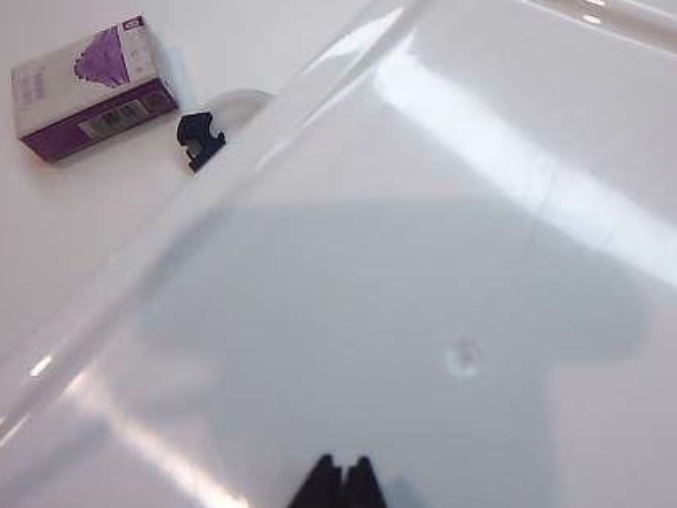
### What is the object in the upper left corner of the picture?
It is a small white and purple cardboard box.

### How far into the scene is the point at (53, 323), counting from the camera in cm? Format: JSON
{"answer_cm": 33.0}

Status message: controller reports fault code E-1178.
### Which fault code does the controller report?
E-1178

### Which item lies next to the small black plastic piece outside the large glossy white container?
A small carton with purple printing lies next to the black piece.

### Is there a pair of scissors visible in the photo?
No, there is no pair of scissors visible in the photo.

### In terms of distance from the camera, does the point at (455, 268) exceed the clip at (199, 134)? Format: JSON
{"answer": false}

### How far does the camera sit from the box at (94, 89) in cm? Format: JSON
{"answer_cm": 37.0}

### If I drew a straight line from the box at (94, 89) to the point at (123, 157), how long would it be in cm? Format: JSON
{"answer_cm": 3.5}

